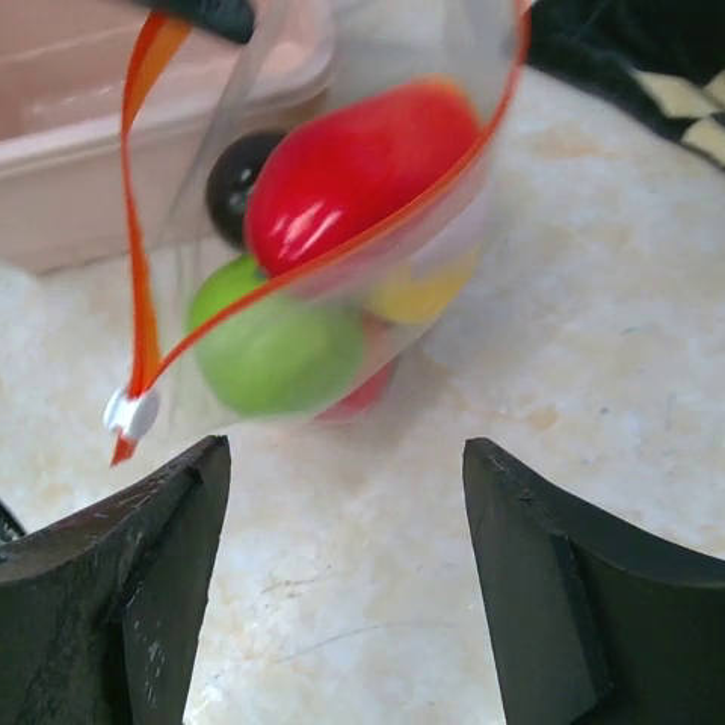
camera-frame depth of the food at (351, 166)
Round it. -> 8 in
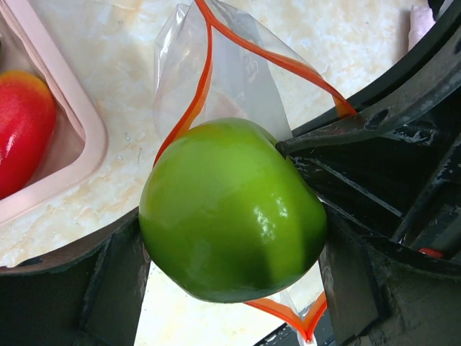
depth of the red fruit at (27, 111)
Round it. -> 9 in
